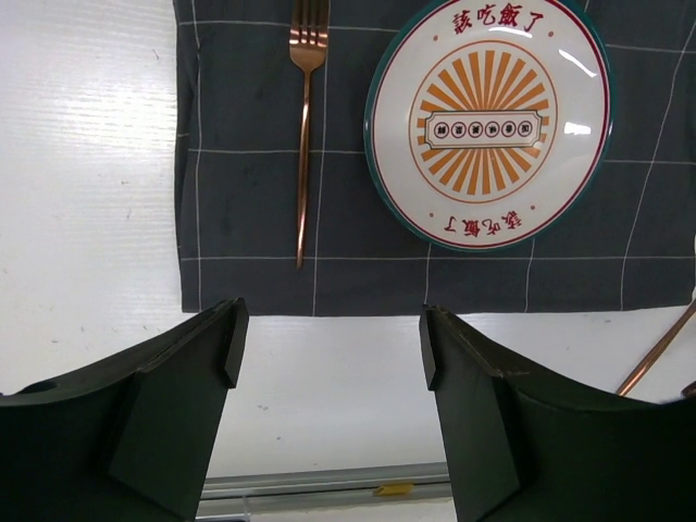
Compute the depth difference, pixel (631, 131) minus pixel (468, 393). Report lengths in m. Round it.
0.26 m.
whats closer to the camera pixel (475, 410) or pixel (580, 76)
Pixel (475, 410).
I'm wondering how far pixel (181, 332) is from pixel (198, 38). Report lengths in m. Round it.
0.26 m.
What distance is pixel (181, 332) from the camera at in m? Round it.
0.11 m.
How far back from the lens is pixel (157, 177) in m? Round it.
0.33 m.
Can you estimate how far pixel (631, 131) is from pixel (157, 177) in m? Round it.
0.39 m.
Along the viewing direction, how far away is pixel (198, 38) in m? Round it.
0.29 m.
